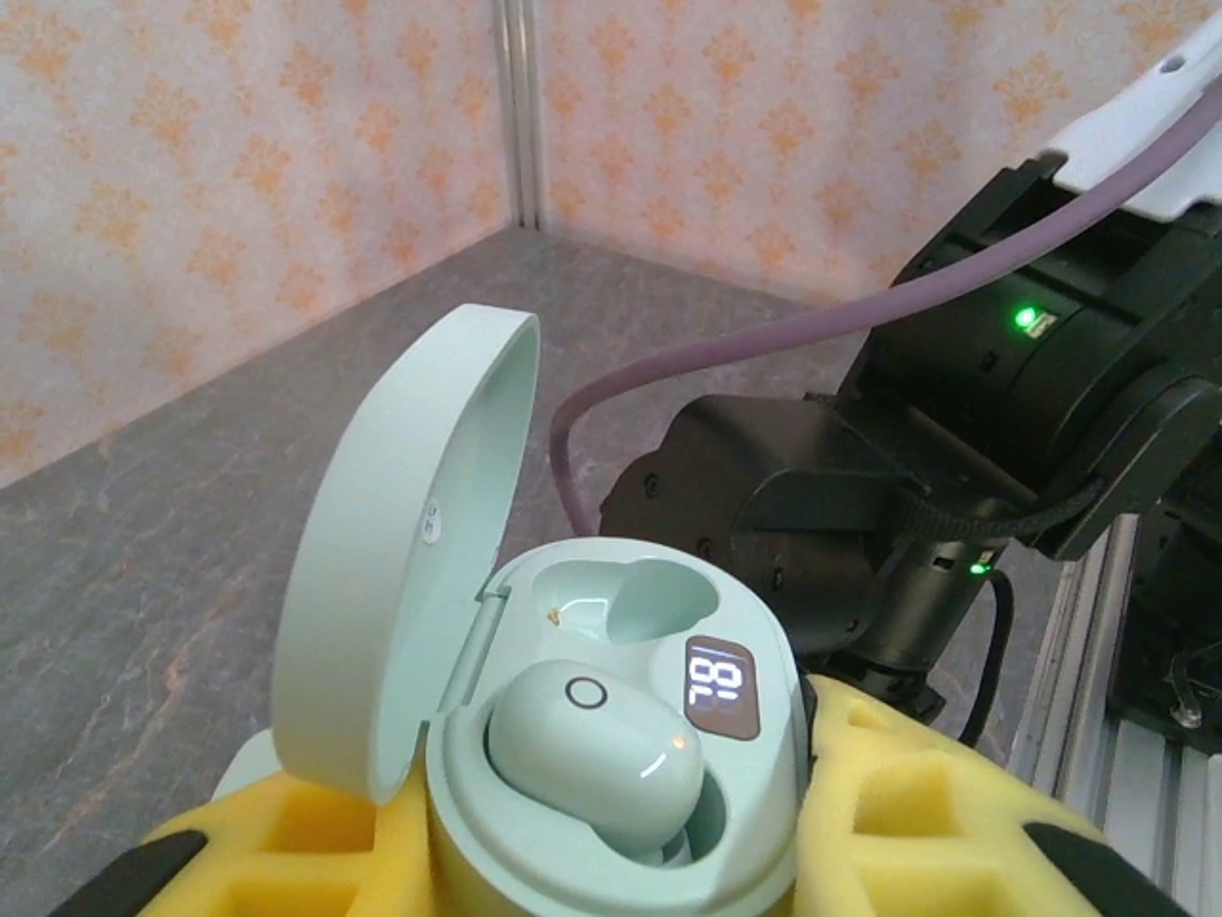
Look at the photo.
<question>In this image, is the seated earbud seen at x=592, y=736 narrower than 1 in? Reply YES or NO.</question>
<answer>YES</answer>
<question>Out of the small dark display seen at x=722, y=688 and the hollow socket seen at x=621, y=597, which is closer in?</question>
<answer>Closer: the small dark display</answer>
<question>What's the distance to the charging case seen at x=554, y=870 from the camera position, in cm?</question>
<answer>6 cm, roughly.</answer>
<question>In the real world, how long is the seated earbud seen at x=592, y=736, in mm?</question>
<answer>I'd guess 21 mm.</answer>
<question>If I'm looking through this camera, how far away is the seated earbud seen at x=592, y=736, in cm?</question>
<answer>Close to 7 cm.</answer>
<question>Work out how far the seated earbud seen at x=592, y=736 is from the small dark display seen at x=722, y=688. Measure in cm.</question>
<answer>approx 2 cm</answer>
